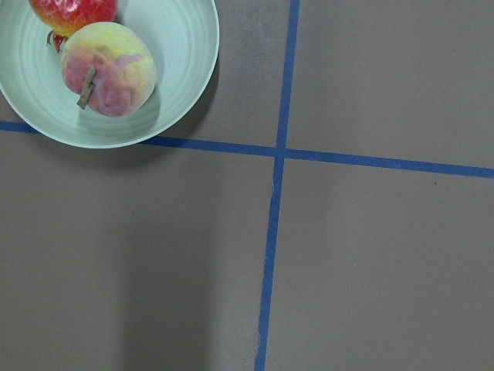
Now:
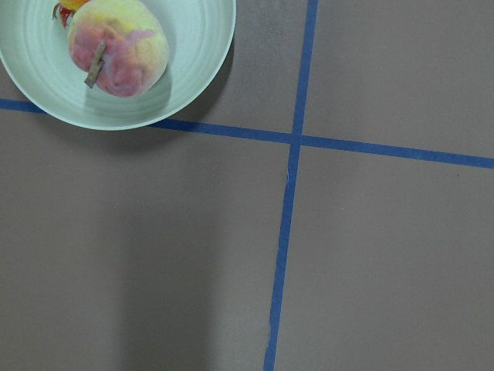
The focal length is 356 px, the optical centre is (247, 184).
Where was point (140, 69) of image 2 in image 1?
[128, 90]
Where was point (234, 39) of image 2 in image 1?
[219, 60]
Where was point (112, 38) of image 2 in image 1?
[101, 63]
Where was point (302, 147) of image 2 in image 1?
[286, 159]
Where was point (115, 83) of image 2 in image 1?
[105, 104]
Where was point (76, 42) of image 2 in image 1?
[68, 67]
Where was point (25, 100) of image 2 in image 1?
[21, 121]
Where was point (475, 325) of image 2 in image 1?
[457, 327]
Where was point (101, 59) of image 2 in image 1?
[92, 83]
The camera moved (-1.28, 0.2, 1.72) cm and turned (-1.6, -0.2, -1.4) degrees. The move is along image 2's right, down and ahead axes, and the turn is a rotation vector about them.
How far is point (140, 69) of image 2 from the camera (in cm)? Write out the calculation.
Match in image 1: (128, 90)
Lens distortion: small
With the camera's turn undone = (128, 90) rotated by (1.6, 0.2, 1.4) degrees = (131, 77)
Parallax in x = 131 - 140 = -9 px, too small to triangulate
Depth by eye ≈ 30.2 cm
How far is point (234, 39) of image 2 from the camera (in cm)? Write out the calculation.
Match in image 1: (219, 60)
Lens distortion: small
With the camera's turn undone = (219, 60) rotated by (1.6, 0.2, 1.4) degrees = (223, 48)
Parallax in x = 223 - 234 = -11 px
Pixels from centre = 223 - 247 = -24 px
Depth = (focal length * move right - pixels from centre * move ahead) / parallax = (356 * (-1.28) - (-24) * 1.72) / (-11) = (-455.68 - (-41.28)) / (-11) = -414.4 / (-11) = 37.7 cm
